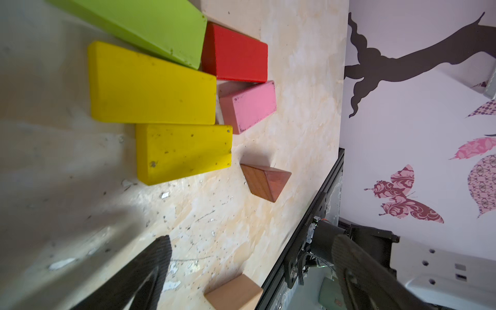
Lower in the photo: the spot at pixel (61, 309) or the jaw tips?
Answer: The spot at pixel (61, 309) is lower in the photo.
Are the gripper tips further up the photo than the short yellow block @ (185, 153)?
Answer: No.
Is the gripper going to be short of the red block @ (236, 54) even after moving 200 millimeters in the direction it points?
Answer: No
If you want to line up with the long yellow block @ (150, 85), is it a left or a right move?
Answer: From what I can see, left.
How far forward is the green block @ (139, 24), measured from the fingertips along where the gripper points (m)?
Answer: 0.028 meters forward.
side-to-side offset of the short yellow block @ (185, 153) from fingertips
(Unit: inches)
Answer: 1.5 inches to the left to line up with the short yellow block @ (185, 153).
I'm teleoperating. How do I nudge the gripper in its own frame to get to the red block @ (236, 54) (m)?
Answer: In the tool frame, the offset from the fingertips to the red block @ (236, 54) is 0.009 meters to the left, 0.088 meters up and 0.076 meters forward.
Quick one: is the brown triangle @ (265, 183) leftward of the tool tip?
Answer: No
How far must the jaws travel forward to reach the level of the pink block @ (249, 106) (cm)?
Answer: About 7.9 centimeters along the axis.
